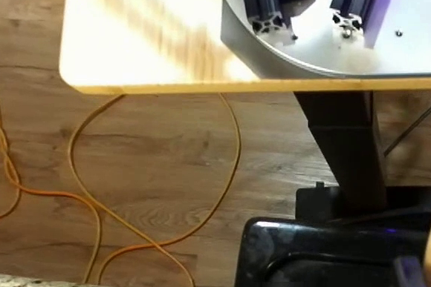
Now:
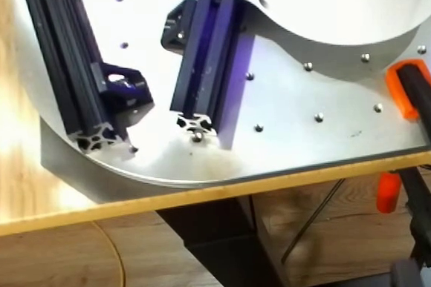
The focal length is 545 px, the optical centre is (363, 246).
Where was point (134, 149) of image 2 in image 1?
[295, 37]
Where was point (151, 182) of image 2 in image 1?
[303, 66]
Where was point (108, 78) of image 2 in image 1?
out of view
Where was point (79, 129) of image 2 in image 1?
[257, 14]
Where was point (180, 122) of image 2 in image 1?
[335, 19]
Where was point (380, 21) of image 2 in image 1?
out of view
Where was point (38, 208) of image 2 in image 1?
[214, 75]
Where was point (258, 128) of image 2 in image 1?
[398, 33]
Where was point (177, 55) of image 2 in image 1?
out of view
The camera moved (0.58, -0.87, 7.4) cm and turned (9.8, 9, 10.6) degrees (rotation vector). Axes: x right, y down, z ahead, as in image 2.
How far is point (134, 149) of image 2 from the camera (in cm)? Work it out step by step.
In image 1: (295, 37)
Lens distortion: small
Corrected for the turn = (295, 37) rotated by (-9.8, -9, -10.6) degrees = (182, 156)
Disparity in x = 182 - 134 = 48 px
Pixels from centre = 182 - 363 = -181 px
Depth = (focal length × move right - pixels from centre × move ahead) / disparity = (545 × 0.58 - (-181) × 7.4) / 48 = (316.1 - (-1339.4)) / 48 = 1655.5 / 48 = 34.5 cm
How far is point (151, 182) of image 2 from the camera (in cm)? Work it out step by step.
In image 1: (303, 66)
Lens distortion: small
Corrected for the turn = (303, 66) rotated by (-9.8, -9, -10.6) degrees = (195, 182)
Disparity in x = 195 - 151 = 44 px
Pixels from centre = 195 - 363 = -168 px
Depth = (focal length × move right - pixels from centre × move ahead) / disparity = (545 × 0.58 - (-168) × 7.4) / 44 = (316.1 - (-1243.2)) / 44 = 1559.3 / 44 = 35.4 cm
